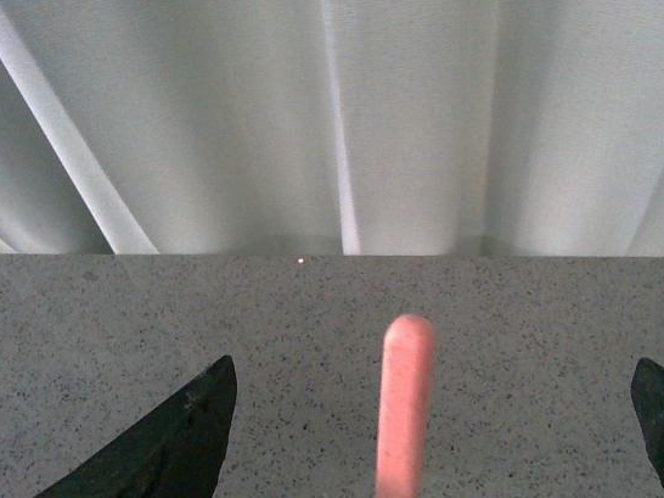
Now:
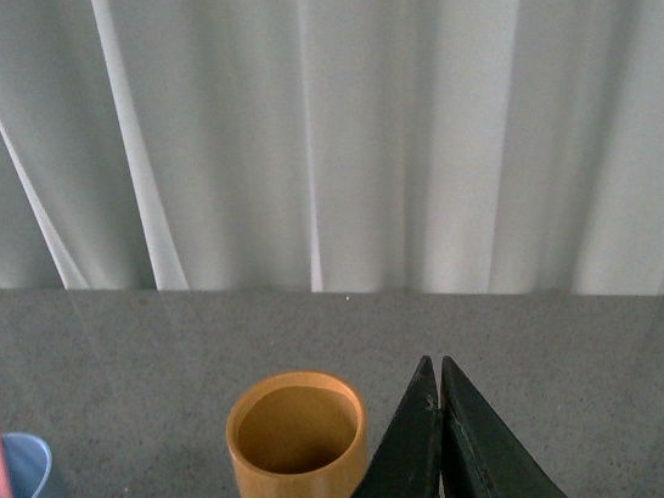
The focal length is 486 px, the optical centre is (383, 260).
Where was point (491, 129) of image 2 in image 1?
out of view
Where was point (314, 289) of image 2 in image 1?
[347, 251]
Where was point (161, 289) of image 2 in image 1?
[119, 253]
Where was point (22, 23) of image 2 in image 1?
out of view
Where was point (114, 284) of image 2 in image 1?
[53, 249]
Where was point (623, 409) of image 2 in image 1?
out of view
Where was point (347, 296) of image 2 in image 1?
[399, 268]
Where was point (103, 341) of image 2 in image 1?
[26, 353]
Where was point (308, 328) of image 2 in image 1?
[339, 329]
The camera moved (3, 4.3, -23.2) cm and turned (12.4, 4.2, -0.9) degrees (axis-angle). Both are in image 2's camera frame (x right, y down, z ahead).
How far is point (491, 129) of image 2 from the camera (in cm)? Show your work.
Match in image 1: out of view, so can't triangulate
Depth by eye ≈ 48.6 cm
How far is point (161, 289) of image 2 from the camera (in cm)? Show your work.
Match in image 1: (119, 253)
Lens distortion: small
Corrected for the turn = (119, 253) rotated by (-12.4, -4.2, 0.9) degrees = (64, 357)
Disparity in x = 64 − 161 = -97 px
Pixels from centre = 64 − 383 = -319 px
Depth = (focal length × move right − pixels from centre × move ahead) / disparity = (486 × 3 − (-319) × (-23.2)) / (-97) = (1458 − 7400.8) / (-97) = -5942.8 / (-97) = 61.3 cm
